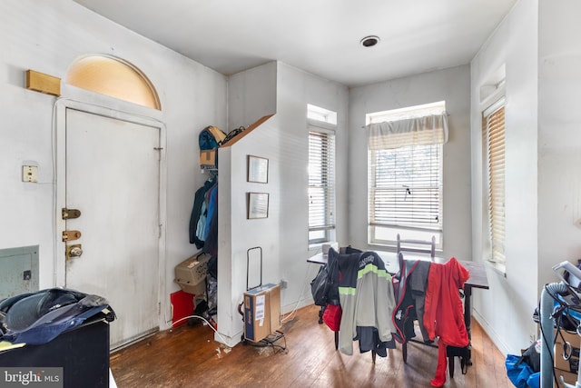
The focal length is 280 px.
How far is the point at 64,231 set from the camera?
2156 mm

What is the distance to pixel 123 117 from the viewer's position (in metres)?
2.52

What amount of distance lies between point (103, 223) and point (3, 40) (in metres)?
1.44

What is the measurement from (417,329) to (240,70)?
139 inches

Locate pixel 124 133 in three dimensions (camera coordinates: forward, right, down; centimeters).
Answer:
(255, -153, -56)

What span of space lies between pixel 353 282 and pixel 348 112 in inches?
107

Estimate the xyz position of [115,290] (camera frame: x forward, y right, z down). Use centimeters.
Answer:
(248, -157, 86)

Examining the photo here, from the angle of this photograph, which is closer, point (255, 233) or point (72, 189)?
point (72, 189)

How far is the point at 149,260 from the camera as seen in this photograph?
2.75 meters

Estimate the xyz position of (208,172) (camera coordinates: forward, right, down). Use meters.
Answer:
(3.29, -0.98, -0.26)

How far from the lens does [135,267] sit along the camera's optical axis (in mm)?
2637

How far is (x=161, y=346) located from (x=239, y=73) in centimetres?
313

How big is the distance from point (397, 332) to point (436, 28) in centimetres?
265

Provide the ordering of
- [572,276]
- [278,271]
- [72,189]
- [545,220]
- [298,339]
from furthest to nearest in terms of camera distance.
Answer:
[278,271], [298,339], [72,189], [545,220], [572,276]

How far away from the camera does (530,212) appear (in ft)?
6.49

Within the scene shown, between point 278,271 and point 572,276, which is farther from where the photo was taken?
point 278,271

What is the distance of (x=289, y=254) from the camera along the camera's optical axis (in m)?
3.32

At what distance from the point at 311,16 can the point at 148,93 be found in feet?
5.71

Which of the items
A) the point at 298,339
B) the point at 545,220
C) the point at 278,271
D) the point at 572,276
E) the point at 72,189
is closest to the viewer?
the point at 572,276

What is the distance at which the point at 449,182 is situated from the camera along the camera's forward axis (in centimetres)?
336

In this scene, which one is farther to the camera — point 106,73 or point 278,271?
point 278,271

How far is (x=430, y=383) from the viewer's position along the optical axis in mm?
2016

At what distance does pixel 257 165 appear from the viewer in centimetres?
291
